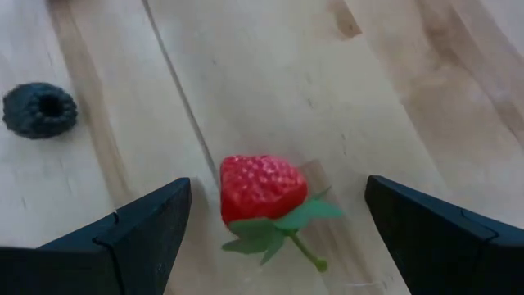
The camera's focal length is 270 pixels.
**Question:** Is the red strawberry at pixel (264, 185) left or right of the gripper, and by how much in mm?
**Answer:** 9 millimeters to the left

**Question:** Quick one: fingertip distance to the blackberry?
(A) 100 millimeters
(B) 49 millimeters
**Answer:** A

